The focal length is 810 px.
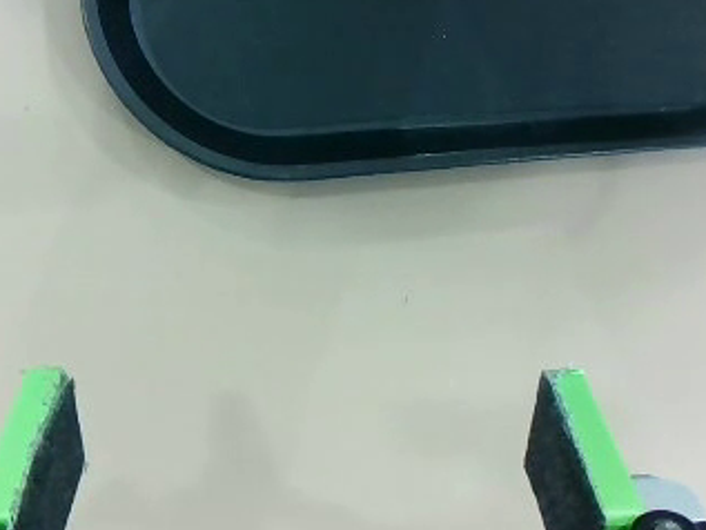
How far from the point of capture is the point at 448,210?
0.268 meters

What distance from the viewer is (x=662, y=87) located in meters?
0.287

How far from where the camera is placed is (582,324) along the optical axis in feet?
0.933

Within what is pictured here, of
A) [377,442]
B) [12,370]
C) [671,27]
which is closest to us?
[12,370]

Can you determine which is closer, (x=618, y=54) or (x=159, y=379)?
(x=159, y=379)

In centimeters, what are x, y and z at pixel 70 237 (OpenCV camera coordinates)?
(-8.5, -0.8, 23.3)

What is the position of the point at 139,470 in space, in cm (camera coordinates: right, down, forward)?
(-6.6, 6.5, 24.2)

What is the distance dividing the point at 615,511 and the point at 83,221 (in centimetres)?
18.3

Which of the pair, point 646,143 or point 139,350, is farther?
point 646,143

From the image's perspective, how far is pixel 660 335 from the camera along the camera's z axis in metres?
0.295

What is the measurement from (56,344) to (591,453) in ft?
0.571

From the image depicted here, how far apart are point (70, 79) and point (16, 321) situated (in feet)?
0.250

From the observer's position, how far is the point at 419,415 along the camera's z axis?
0.878 feet

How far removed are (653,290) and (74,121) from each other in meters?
0.215

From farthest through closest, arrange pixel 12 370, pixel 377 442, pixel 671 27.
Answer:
pixel 671 27 → pixel 377 442 → pixel 12 370

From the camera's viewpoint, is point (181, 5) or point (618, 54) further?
point (618, 54)

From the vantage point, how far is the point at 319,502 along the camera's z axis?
259mm

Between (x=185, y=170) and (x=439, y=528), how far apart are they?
14.9cm

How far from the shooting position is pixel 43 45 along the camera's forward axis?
0.748 ft

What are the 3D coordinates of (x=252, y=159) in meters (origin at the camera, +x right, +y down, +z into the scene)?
(-0.030, -0.031, 0.236)

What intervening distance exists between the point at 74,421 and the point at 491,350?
0.175 m

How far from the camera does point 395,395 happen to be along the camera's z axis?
265mm

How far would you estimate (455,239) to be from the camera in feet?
0.881
